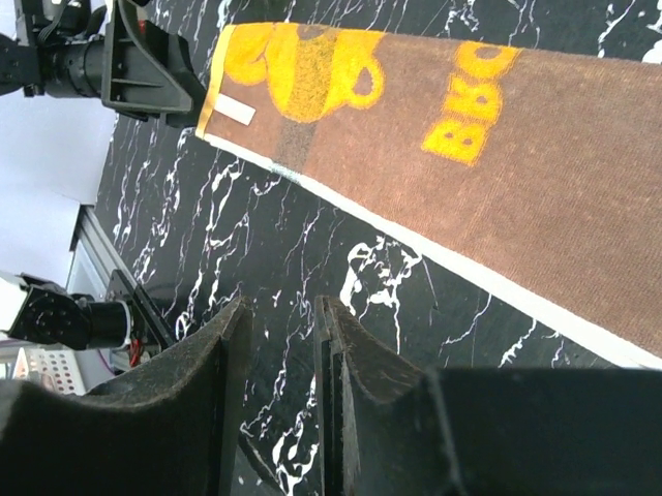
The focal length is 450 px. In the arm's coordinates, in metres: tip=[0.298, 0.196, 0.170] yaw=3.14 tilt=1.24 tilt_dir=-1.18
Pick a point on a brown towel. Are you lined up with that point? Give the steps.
Brown towel: at (536, 159)
Where the gripper would land if lowered vertically: (492, 314)
Gap right in the picture: about 0.034 m
Gap up in the picture: about 0.082 m
Picture right, in the arm's axes = (cos(yaw), sin(yaw)) = (cos(3.14), sin(3.14)) = (-1.000, 0.002)
Picture up, in the arm's axes = (-sin(yaw), cos(yaw)) = (-0.002, -1.000)
Move = gap right * picture right + gap up * picture up = 0.034 * (-1.000, 0.002) + 0.082 * (-0.002, -1.000) = (-0.034, -0.082) m
Goal = tip + move = (0.298, 0.196) + (-0.034, -0.082) = (0.264, 0.114) m
Length of the move = sqrt((-0.034)^2 + (-0.082)^2) = 0.089 m
Lined up (within 0.02 m)? 0.089 >= 0.02, so no
